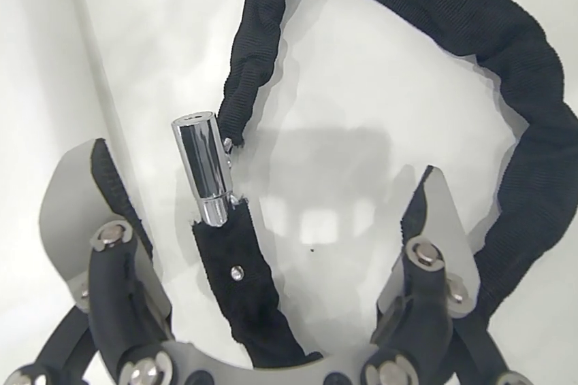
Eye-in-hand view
1. How much length does the chrome lock cylinder have? Round it.
2in.
2. Would you say the chrome lock cylinder is wider than 1.3in?
No.
